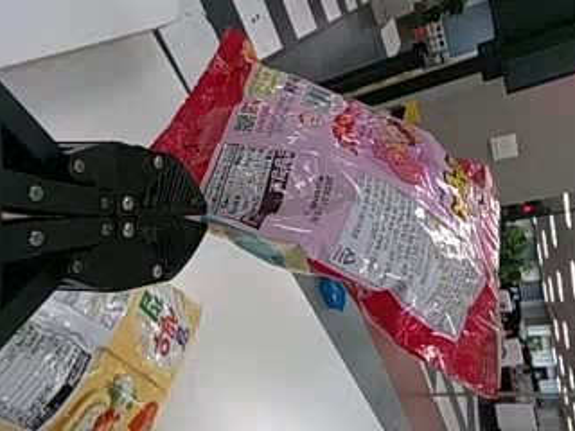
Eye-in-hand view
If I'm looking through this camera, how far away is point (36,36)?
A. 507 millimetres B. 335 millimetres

B. 335 millimetres

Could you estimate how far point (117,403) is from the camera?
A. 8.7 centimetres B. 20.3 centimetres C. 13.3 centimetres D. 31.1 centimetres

D. 31.1 centimetres

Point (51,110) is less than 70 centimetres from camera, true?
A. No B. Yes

B. Yes

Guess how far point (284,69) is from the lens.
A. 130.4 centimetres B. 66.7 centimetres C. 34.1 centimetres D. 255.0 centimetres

D. 255.0 centimetres

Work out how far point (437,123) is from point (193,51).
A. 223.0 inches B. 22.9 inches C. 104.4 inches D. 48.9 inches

D. 48.9 inches

